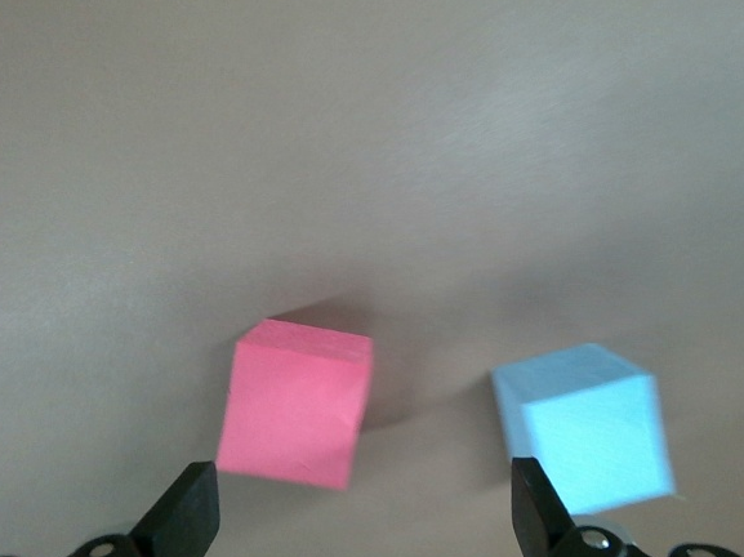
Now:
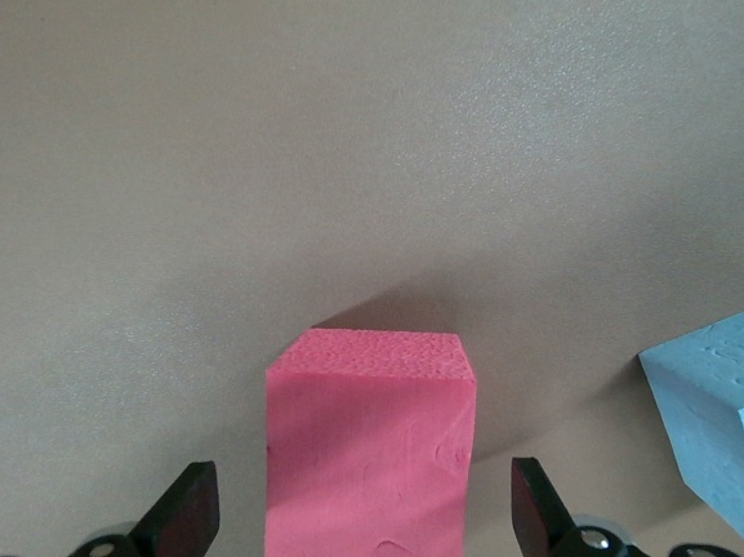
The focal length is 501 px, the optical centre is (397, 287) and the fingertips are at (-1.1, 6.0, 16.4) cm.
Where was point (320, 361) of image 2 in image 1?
[273, 342]
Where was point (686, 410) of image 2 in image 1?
[510, 408]
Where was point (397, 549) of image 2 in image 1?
[305, 469]
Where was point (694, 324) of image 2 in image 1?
[529, 353]
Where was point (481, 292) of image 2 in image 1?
[391, 310]
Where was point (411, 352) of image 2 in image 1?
[335, 344]
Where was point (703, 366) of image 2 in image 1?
[521, 379]
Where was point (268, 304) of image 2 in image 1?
[238, 297]
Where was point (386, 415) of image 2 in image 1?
[310, 382]
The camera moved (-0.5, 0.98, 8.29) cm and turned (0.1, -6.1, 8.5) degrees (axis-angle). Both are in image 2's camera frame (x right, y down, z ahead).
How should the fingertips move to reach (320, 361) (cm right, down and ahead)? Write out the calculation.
In image 1: (273, 342)
Lens distortion: small
Without the rotation = (273, 342) rotated by (-0.1, 6.1, -8.5) degrees = (337, 355)
Parallax in x = 337 - 320 = 17 px
Pixels from centre = 337 - 397 = -60 px
Depth = (focal length × move right - pixels from centre × move ahead) / parallax = (501 × (-0.5) - (-60) × 8.29) / 17 = (-250.5 - (-497.4)) / 17 = 246.9 / 17 = 14.5 cm
Right of the camera = (x - centre x) × depth / focal length = (320 - 397) × 14.5 / 501 = -2.2 cm
Down from the camera = (y - centre y) × depth / focal length = (361 - 287) × 14.5 / 501 = 2.1 cm
Offset = (right, down, depth) - fingertips = (-2.2, 2.1, 14.5) - (-1.1, 6.0, 16.4) = (-1.1, -3.9, -1.9) cm
If I closed now, would that point be between the fingertips? no
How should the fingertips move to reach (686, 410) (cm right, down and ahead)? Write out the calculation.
In image 1: (510, 408)
Lens distortion: small
Without the rotation = (510, 408) rotated by (-0.1, 6.1, -8.5) degrees = (585, 390)
Parallax in x = 585 - 686 = -101 px
Pixels from centre = 585 - 397 = 188 px
Depth = (focal length × move right - pixels from centre × move ahead) / parallax = (501 × (-0.5) - 188 × 8.29) / (-101) = (-250.5 - 1558.52) / (-101) = -1809.02 / (-101) = 17.9 cm
Right of the camera ≈ 10.5 cm
Down from the camera ≈ 4.5 cm
Offset = (right, down, depth) - fingertips = (10.5, 4.5, 17.9) - (-1.1, 6.0, 16.4) = (11.6, -1.5, 1.5) cm
If I closed now, would that point be between the fingertips? no
